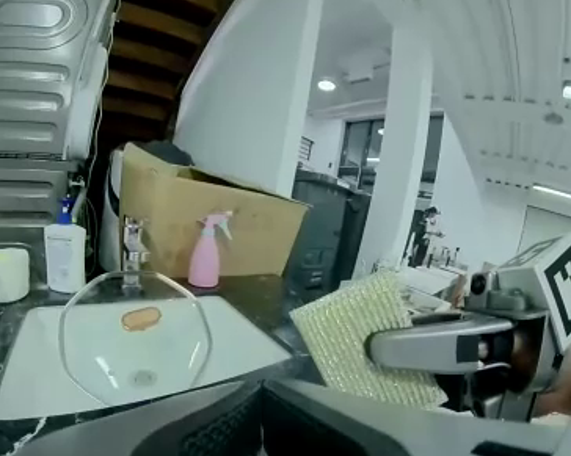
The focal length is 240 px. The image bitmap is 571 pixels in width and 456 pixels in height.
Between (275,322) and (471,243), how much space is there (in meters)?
5.992

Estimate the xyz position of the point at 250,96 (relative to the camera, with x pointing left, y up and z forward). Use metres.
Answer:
(0.188, 0.772, 1.318)

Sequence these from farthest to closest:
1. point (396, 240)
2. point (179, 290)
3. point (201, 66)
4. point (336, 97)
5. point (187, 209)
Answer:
point (336, 97) → point (201, 66) → point (396, 240) → point (187, 209) → point (179, 290)

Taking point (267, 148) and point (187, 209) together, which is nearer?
point (187, 209)

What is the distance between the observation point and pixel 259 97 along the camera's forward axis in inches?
49.03

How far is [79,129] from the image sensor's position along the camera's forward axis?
0.594m

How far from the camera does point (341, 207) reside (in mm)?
1630

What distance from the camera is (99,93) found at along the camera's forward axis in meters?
0.775

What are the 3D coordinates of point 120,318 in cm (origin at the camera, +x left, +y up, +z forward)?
(33.7, -17.8, 38.9)

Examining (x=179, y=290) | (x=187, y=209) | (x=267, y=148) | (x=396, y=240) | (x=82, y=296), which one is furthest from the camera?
(x=396, y=240)

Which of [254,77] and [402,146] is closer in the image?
[254,77]

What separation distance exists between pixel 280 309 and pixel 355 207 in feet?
4.391

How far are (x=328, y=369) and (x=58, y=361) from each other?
1.443 feet

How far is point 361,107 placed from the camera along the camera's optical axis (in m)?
5.540

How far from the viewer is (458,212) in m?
4.986

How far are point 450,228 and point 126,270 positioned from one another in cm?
622.6

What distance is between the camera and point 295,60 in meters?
1.061

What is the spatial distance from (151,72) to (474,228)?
6.240 metres

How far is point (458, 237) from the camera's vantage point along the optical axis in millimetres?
4947

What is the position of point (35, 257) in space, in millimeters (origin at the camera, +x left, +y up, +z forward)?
(790, -61, 513)

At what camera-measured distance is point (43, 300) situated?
1.027 ft

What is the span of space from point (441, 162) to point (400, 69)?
470.4 centimetres
